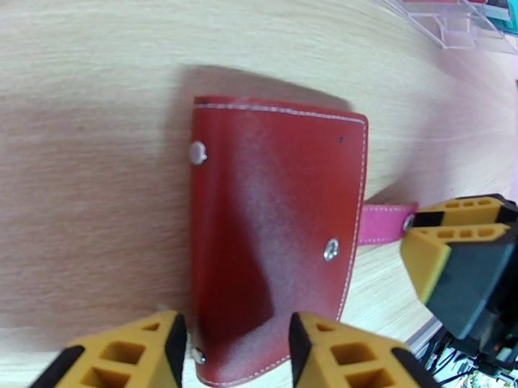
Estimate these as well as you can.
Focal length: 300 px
does the gripper need to shift right to line up with the wallet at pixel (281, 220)
Write 1 for yes and 0 for no.
Answer: 1
In this image, is the silver stud at pixel (197, 150) less than 34 millimeters from the tips of the fingers? Write 1 for yes and 0 for no.
Answer: 0
Advance the TCP 10 millimeters along its approach direction: would it remain short of the wallet? Write 1 for yes and 0 for no.
Answer: 1
Find the gripper-frame vertical offset from the pointing axis to the wallet.
Answer: That's 27 millimeters up, gripper frame.
